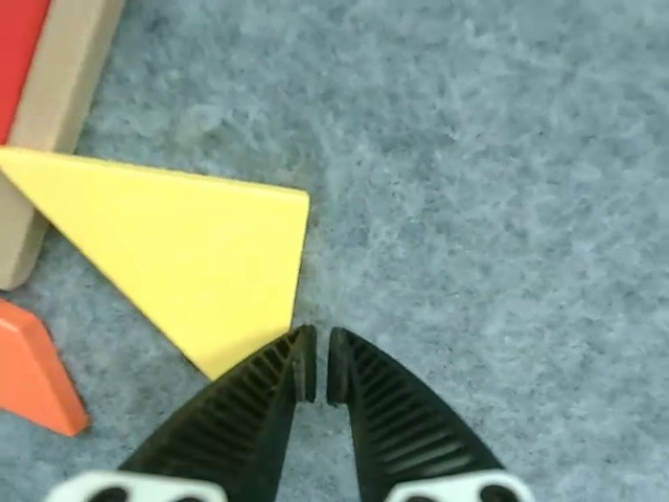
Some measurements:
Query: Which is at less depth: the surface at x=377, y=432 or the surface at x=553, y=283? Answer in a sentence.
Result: That would be the surface at x=377, y=432.
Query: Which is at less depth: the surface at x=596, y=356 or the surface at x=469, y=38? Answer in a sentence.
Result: That would be the surface at x=469, y=38.
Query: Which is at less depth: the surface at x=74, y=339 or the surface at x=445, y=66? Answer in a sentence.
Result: That would be the surface at x=445, y=66.
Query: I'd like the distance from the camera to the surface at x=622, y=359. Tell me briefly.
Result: Looks like 0.130 meters.
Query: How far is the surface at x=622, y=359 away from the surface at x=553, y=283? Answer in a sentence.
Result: They're about 0.030 meters apart.
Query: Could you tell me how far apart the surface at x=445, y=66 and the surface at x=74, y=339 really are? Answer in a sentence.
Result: I get 0.120 meters.
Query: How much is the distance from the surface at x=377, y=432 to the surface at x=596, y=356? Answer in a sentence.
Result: It's about 0.075 meters.
